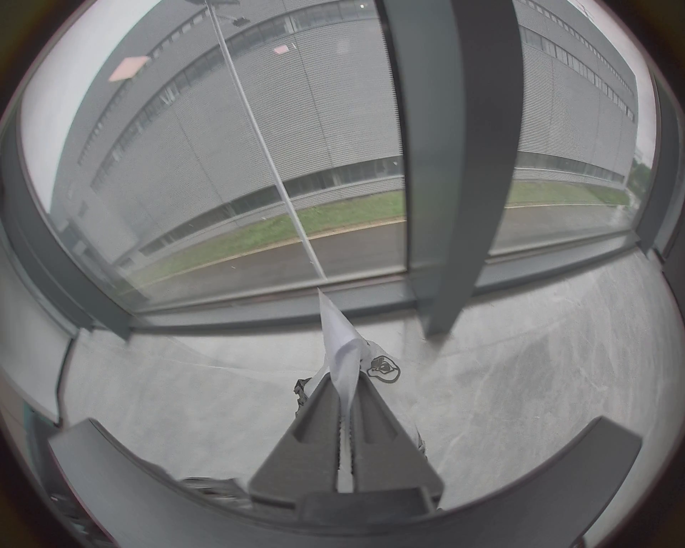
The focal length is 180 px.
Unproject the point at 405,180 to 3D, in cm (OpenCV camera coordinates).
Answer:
(10.8, -16.1, 28.7)

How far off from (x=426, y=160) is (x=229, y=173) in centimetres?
35.2

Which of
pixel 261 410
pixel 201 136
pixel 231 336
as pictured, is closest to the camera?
pixel 201 136

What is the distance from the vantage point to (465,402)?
0.912 ft

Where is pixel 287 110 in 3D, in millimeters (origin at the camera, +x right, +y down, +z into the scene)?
(-81, -241, 209)

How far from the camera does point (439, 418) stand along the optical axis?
0.275m

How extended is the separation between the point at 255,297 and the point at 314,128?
46.8 cm

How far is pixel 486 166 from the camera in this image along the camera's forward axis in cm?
12.1

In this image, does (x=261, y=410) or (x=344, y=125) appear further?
(x=261, y=410)

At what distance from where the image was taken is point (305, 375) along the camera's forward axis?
398 millimetres

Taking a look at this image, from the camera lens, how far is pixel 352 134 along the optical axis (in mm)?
240

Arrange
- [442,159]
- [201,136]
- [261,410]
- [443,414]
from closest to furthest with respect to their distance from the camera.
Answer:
[442,159], [201,136], [443,414], [261,410]

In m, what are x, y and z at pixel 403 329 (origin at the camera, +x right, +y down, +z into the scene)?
(0.142, 0.127, 0.411)

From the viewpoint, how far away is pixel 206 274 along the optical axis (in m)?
0.702

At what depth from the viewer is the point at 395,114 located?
214mm

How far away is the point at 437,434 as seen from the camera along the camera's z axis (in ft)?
0.837

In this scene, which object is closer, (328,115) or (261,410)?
(328,115)

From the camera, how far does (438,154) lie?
164 mm

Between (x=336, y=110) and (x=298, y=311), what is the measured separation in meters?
0.426

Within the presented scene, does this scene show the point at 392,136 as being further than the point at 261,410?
No

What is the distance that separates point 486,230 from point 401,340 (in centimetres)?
30.2

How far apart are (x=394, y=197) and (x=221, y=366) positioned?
627 mm

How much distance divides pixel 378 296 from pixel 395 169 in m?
0.275
